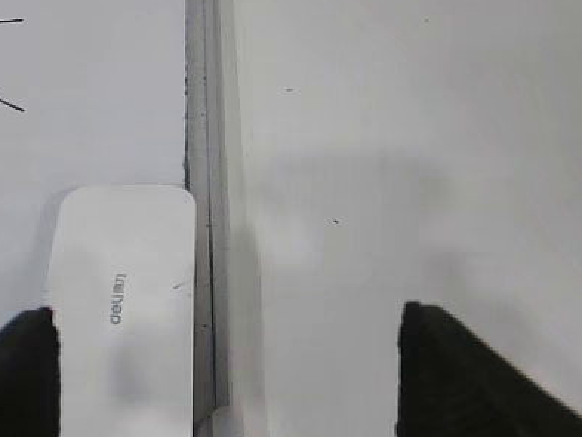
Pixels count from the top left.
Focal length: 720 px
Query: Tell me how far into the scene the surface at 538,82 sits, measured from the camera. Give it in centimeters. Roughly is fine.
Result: 44
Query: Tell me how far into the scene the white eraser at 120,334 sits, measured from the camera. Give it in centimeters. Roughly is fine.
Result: 29
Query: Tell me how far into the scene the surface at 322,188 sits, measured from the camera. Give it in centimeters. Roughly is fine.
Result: 39
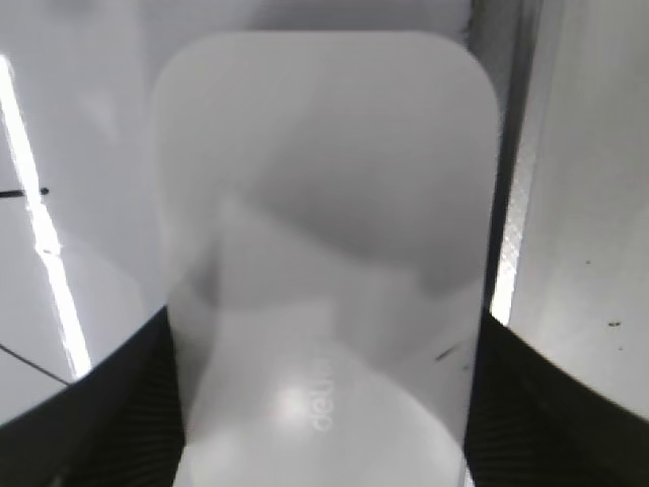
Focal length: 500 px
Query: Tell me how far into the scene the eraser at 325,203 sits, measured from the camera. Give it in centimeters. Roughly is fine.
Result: 9
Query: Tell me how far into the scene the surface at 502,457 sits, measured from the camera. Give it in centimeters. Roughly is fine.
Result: 9
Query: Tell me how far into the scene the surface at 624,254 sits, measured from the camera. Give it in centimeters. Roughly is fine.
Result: 14
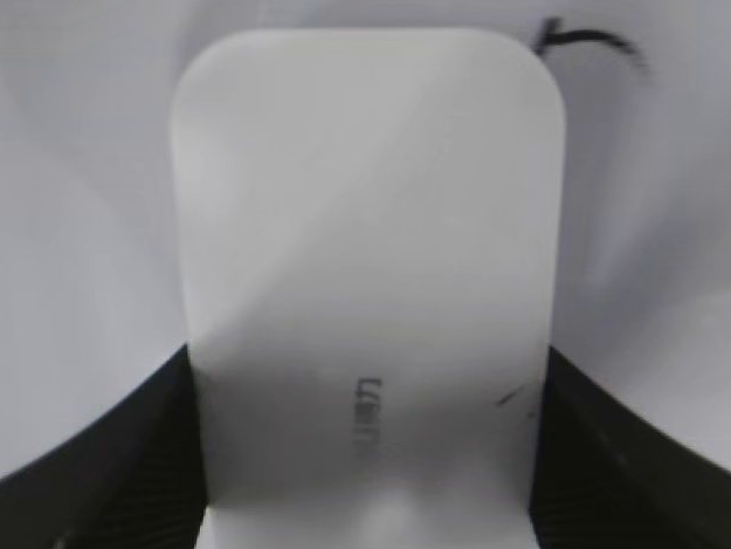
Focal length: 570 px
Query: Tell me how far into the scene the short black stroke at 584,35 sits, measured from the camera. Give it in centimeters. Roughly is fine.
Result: 11
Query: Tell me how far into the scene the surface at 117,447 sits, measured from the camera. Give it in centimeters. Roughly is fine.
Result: 8
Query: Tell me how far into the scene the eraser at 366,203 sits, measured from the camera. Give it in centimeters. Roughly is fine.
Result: 9
